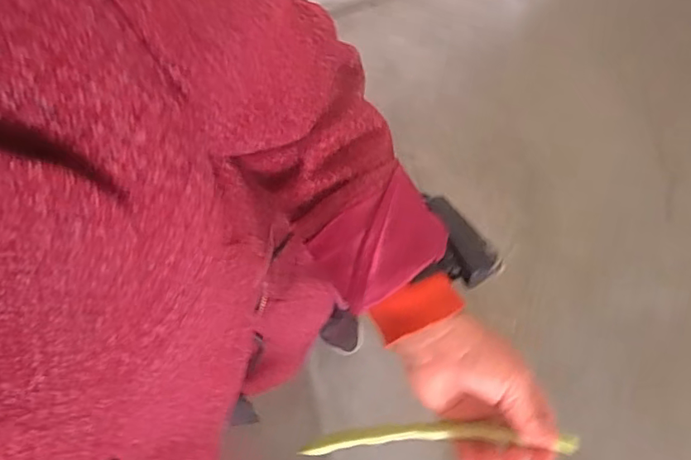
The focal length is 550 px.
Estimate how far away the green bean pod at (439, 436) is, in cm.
40.0
